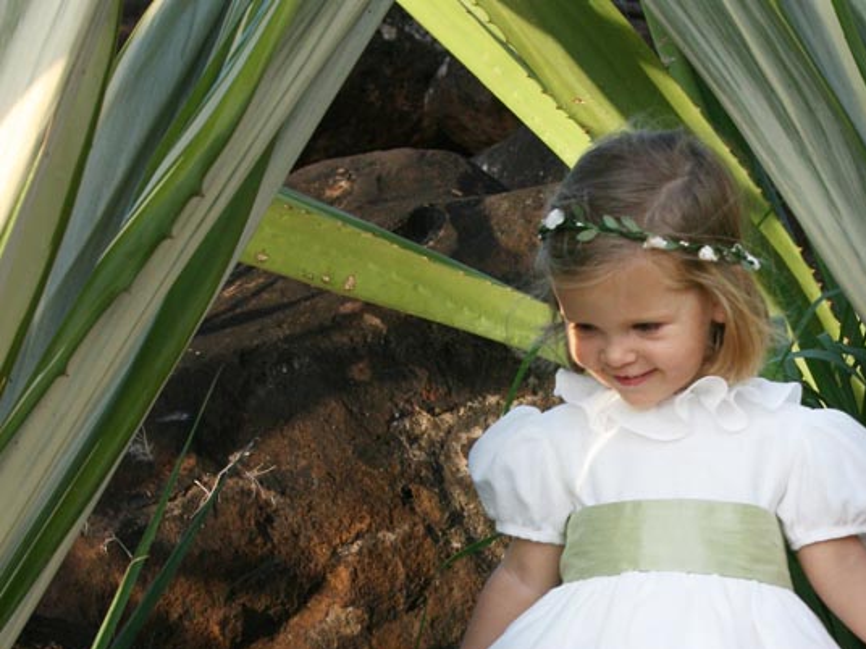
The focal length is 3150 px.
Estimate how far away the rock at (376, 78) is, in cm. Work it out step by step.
Opposite edges: (396, 6), (298, 167)
Physical size ≈ 25.9 cm
Size in pixels = √((396 - 298)² + (167 - 6)²) = 188 px
Depth = focal length · physical size / size in pixels = 3150 · 25.9 / 188 = 434.0 cm
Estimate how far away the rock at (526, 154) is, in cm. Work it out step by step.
Opposite edges: (507, 135), (557, 183)
Physical size ≈ 8.9 cm
Size in pixels = √((557 - 507)² + (183 - 135)²) = 69 px
Depth = focal length · physical size / size in pixels = 3150 · 8.9 / 69 = 406.3 cm
